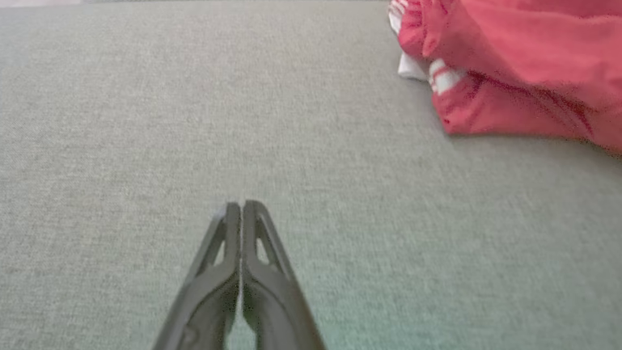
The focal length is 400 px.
**Does the camera see the spot at pixel x=273, y=75 from a shorter distance than the spot at pixel x=343, y=21?
A: Yes
B: No**
A

**How far is the spot at pixel x=482, y=240 from me, looking through this camera?
A: 180 millimetres
B: 89 millimetres
C: 364 millimetres
D: 44 millimetres**
A

**Which is farther out, the spot at pixel x=205, y=284 or the spot at pixel x=48, y=156?
A: the spot at pixel x=48, y=156
B: the spot at pixel x=205, y=284**
A

**Find the distance between the spot at pixel x=53, y=170 and the camera.
A: 266 millimetres
B: 173 millimetres**
B

**What distance is the spot at pixel x=407, y=26 from the camera at?
A: 125 millimetres
B: 271 millimetres**
B

**What's the spatial distance between the spot at pixel x=273, y=75 and the spot at pixel x=205, y=284?
A: 116 millimetres
B: 201 millimetres**
B

**How far apart are the spot at pixel x=53, y=170 and the spot at pixel x=48, y=156 in real space, point to point? [mm]**
13 millimetres

